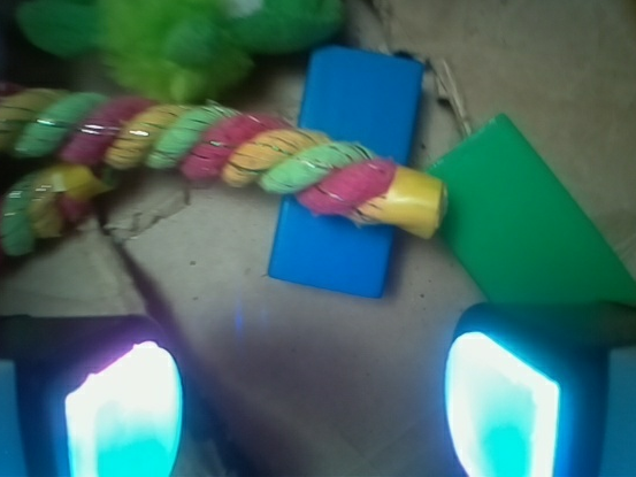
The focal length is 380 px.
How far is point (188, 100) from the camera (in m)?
0.10
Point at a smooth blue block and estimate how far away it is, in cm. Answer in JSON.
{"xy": [362, 94], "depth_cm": 10.0}
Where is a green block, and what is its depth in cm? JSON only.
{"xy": [526, 241], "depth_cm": 8.9}
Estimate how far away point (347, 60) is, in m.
0.10
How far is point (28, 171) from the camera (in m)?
0.10
